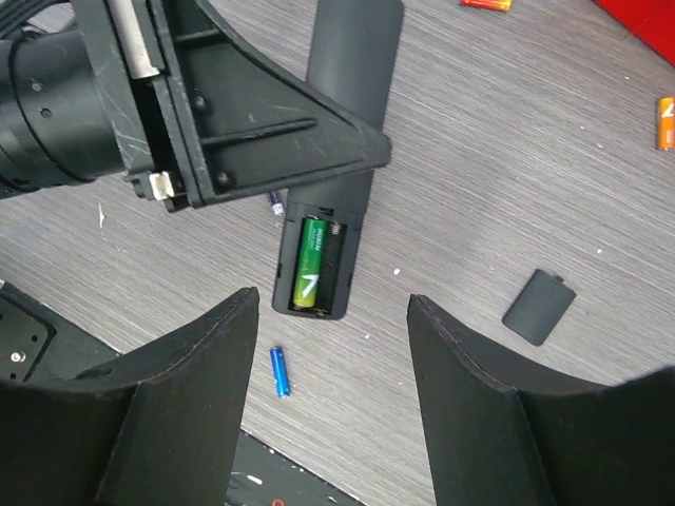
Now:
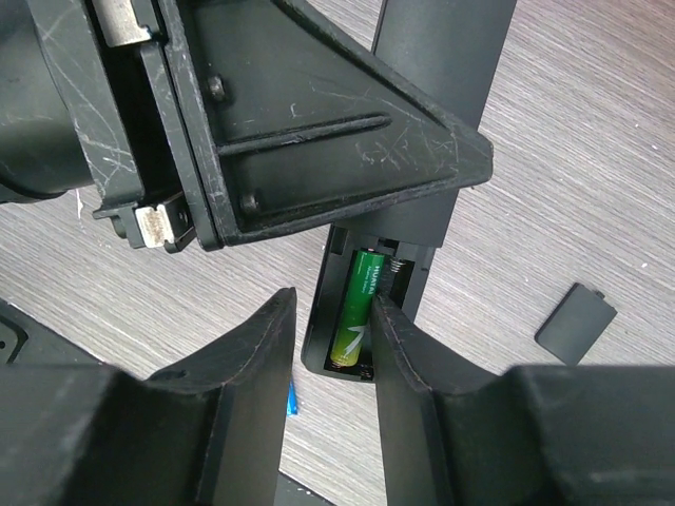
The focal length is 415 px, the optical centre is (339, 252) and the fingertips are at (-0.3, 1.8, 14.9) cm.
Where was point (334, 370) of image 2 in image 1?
[296, 310]
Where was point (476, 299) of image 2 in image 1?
[447, 287]
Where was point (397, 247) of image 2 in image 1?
[333, 214]
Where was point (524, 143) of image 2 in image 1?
[482, 148]
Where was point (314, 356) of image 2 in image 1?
[281, 300]
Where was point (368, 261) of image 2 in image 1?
[314, 226]
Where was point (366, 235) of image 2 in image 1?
[310, 206]
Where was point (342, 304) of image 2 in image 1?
[297, 258]
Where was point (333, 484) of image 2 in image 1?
[324, 461]
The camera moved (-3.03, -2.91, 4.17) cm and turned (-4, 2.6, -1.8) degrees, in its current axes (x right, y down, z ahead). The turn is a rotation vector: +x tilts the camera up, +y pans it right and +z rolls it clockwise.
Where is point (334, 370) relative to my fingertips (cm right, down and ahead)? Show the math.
In image 1: (296, 310)
Lens distortion: small
With the camera's turn undone = (296, 310) rotated by (4, -2.6, 1.8) degrees = (276, 279)
Parallax in y = 279 - 370 = -91 px
Pixels from centre = 279 - 252 = 27 px
Depth = (focal length * move down - pixels from centre * move ahead) / parallax = (415 * (-2.91) - 27 * 4.17) / (-91) = (-1207.65 - 112.59) / (-91) = -1320.24 / (-91) = 14.5 cm
Right of the camera = (x - centre x) * depth / focal length = (334 - 339) * 14.5 / 415 = -0.2 cm
Down from the camera = (y - centre y) * depth / focal length = (370 - 252) * 14.5 / 415 = 4.1 cm
From the fingertips = (right, down, depth) - fingertips = (-0.2, 4.1, 14.5) - (-0.3, 1.8, 14.9) = (0.1, 2.3, -0.4) cm
Would closing now pinch that exact spot? maybe
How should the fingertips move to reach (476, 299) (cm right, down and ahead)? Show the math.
In image 1: (447, 287)
Lens distortion: small
With the camera's turn undone = (447, 287) rotated by (4, -2.6, 1.8) degrees = (426, 261)
Parallax in x = 426 - 476 = -50 px
Pixels from centre = 426 - 339 = 87 px
Depth = (focal length * move right - pixels from centre * move ahead) / parallax = (415 * (-3.03) - 87 * 4.17) / (-50) = (-1257.45 - 362.79) / (-50) = -1620.24 / (-50) = 32.4 cm
Right of the camera = (x - centre x) * depth / focal length = (476 - 339) * 32.4 / 415 = 10.7 cm
Down from the camera = (y - centre y) * depth / focal length = (299 - 252) * 32.4 / 415 = 3.7 cm
From the fingertips = (right, down, depth) - fingertips = (10.7, 3.7, 32.4) - (-0.3, 1.8, 14.9) = (11.0, 1.9, 17.5) cm
Would closing now pinch that exact spot? no
